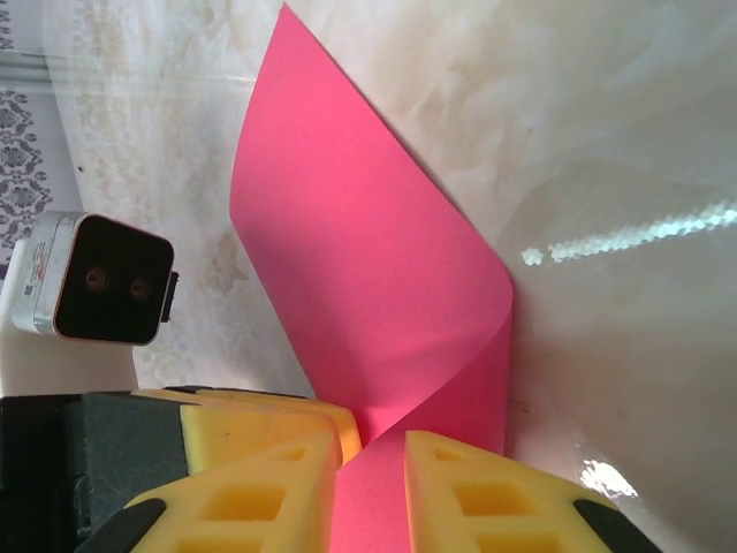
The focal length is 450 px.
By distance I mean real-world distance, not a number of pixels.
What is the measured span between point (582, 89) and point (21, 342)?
16.3 cm

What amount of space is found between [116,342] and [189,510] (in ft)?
0.341

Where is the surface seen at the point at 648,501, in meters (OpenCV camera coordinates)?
(0.051, 0.040, 0.082)

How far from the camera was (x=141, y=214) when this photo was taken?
0.354 metres

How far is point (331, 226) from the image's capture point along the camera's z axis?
0.142 metres

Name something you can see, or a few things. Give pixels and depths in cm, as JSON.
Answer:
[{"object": "table", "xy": [599, 139], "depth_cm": 7.7}, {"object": "sheet", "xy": [357, 277], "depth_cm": 13.5}]

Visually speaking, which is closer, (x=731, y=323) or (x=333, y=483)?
(x=731, y=323)

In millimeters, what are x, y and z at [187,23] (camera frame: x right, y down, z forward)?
(-85, -121, 210)

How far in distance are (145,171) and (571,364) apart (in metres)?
0.318

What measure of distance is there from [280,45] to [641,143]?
0.119 meters

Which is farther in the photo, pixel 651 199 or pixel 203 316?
pixel 203 316

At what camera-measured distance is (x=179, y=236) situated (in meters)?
0.284

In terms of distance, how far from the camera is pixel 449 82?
9.9cm

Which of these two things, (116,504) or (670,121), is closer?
(670,121)

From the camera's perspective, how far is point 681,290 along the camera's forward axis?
0.071 metres

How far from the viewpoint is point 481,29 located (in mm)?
91

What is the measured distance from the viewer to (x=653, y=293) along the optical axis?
0.245 ft

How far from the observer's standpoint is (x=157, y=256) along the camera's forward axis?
15.6 cm
